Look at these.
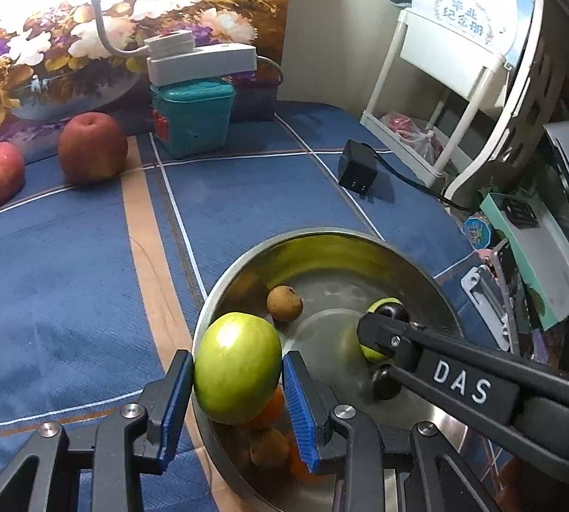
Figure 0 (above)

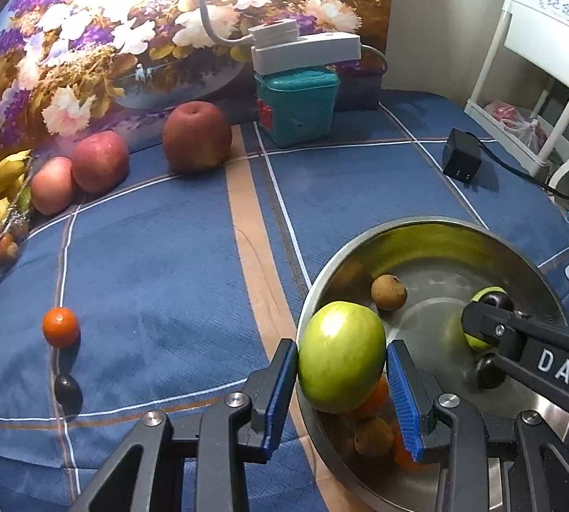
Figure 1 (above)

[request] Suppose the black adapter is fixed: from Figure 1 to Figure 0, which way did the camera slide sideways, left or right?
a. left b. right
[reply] b.
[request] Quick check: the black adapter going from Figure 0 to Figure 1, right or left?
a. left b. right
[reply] b.
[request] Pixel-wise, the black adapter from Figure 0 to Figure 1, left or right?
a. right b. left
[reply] a.
